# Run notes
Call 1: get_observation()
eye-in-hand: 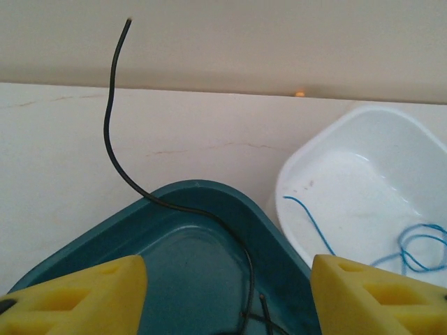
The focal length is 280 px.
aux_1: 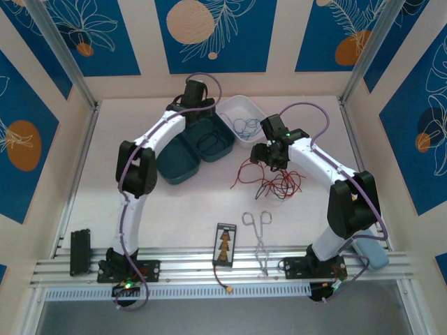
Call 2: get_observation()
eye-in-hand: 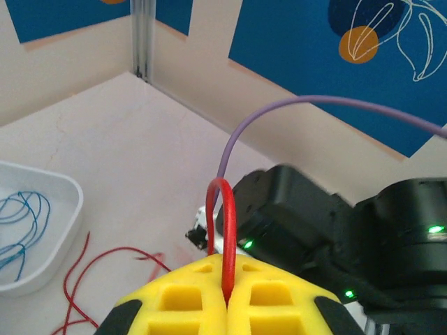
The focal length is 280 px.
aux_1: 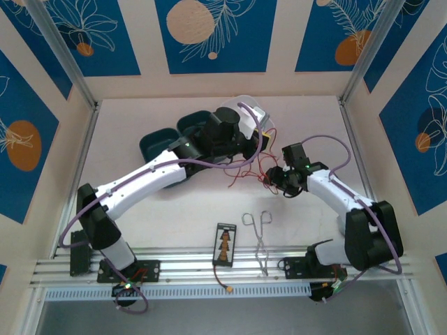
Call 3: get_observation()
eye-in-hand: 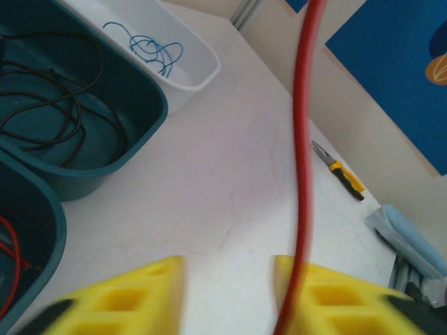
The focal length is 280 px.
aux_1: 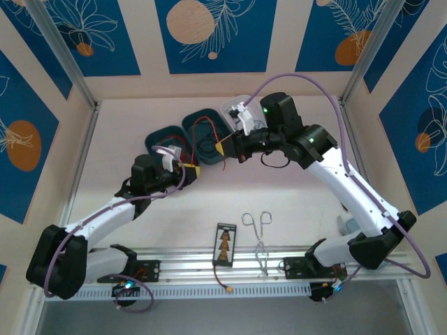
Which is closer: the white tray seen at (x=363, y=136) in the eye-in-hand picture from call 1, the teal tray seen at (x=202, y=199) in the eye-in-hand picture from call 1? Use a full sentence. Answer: Out of the white tray seen at (x=363, y=136) in the eye-in-hand picture from call 1 and the teal tray seen at (x=202, y=199) in the eye-in-hand picture from call 1, closest to the camera is the teal tray.
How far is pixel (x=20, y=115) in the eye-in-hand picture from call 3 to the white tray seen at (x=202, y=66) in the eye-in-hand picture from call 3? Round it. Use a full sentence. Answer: distance from pixel (x=20, y=115) in the eye-in-hand picture from call 3 to the white tray seen at (x=202, y=66) in the eye-in-hand picture from call 3 is roughly 0.26 metres
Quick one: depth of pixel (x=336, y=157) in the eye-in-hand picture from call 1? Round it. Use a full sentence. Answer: The distance from the camera to pixel (x=336, y=157) in the eye-in-hand picture from call 1 is 0.27 metres.
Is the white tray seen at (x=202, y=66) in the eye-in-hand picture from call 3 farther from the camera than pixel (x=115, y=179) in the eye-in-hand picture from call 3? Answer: Yes.
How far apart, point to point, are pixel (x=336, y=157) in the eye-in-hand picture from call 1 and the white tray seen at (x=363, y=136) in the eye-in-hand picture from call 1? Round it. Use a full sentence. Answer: The Euclidean distance from pixel (x=336, y=157) in the eye-in-hand picture from call 1 to the white tray seen at (x=363, y=136) in the eye-in-hand picture from call 1 measures 0.03 metres.
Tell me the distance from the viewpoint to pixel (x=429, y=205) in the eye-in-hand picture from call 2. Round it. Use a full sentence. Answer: The camera's distance to pixel (x=429, y=205) in the eye-in-hand picture from call 2 comes out to 0.17 metres.
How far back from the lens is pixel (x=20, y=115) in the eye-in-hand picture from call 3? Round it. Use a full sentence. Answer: Measured from the camera, pixel (x=20, y=115) in the eye-in-hand picture from call 3 is 0.25 metres away.
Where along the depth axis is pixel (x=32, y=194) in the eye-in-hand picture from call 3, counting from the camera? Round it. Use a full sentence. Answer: The camera sees pixel (x=32, y=194) in the eye-in-hand picture from call 3 at a depth of 0.17 metres.
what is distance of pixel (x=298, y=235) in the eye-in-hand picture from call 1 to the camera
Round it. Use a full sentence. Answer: The range from the camera to pixel (x=298, y=235) in the eye-in-hand picture from call 1 is 0.24 metres.
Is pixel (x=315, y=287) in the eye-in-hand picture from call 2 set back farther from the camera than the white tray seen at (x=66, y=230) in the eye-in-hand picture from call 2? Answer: No.
